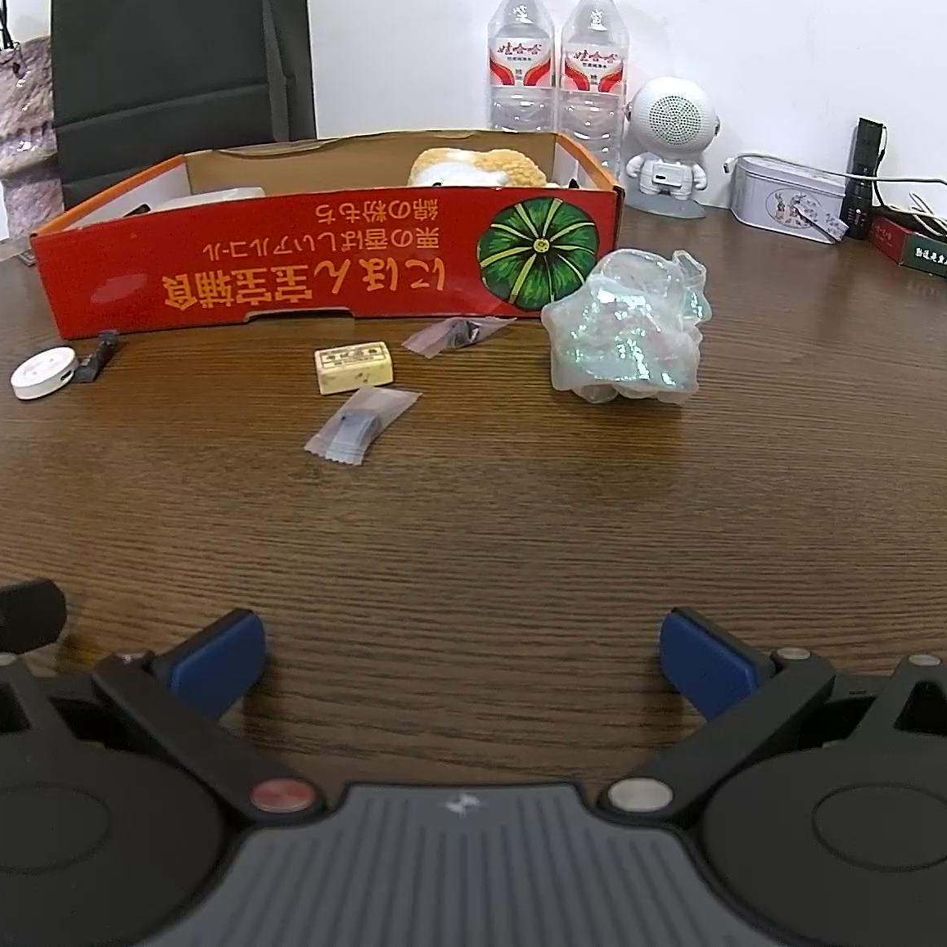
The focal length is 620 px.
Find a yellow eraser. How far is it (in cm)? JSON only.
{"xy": [355, 368], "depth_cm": 25.7}
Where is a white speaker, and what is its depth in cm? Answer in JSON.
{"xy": [669, 146], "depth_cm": 48.1}
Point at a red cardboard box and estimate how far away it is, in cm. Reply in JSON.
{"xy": [333, 277], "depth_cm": 30.1}
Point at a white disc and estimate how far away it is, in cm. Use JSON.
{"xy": [44, 372], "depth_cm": 27.8}
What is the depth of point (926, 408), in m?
0.259
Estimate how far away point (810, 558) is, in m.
0.180
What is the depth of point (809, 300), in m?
0.365
